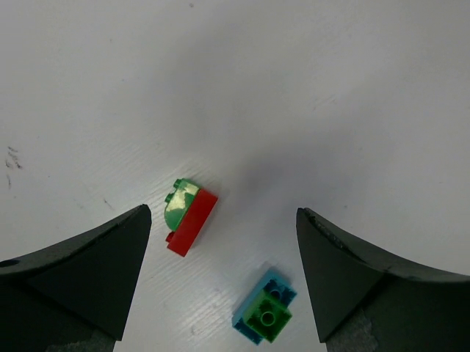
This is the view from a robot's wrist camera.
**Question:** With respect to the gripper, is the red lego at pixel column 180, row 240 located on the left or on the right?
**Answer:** left

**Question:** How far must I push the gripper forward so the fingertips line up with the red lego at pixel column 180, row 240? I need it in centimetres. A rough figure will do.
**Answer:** 4

